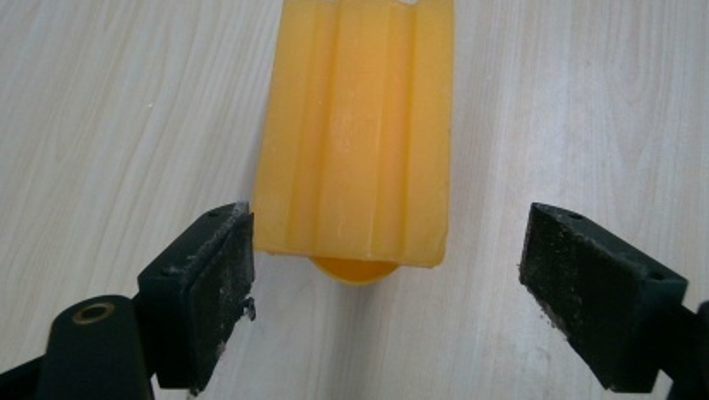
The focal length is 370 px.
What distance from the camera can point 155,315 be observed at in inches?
2.56

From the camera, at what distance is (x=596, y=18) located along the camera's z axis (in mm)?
232

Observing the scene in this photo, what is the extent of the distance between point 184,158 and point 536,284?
0.219m

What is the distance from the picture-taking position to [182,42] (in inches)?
10.30

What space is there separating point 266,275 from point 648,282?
18.6 cm

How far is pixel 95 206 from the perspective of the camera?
23.9 cm

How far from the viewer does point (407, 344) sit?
20.0 cm

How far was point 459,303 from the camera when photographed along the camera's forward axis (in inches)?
7.95

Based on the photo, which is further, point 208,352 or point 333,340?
point 333,340

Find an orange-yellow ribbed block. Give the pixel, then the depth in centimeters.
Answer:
[356,131], 13.7 centimeters

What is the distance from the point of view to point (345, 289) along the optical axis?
210 millimetres

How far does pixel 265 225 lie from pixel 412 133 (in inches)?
2.48

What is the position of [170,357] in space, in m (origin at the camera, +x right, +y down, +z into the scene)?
(-0.033, 0.029, 0.067)

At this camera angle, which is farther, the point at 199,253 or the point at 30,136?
the point at 30,136

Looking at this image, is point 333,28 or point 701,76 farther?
point 701,76

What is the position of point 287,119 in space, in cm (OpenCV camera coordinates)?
(-2.5, -3.1, 14.2)

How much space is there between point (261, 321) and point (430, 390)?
3.86 inches

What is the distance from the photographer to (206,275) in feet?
0.228
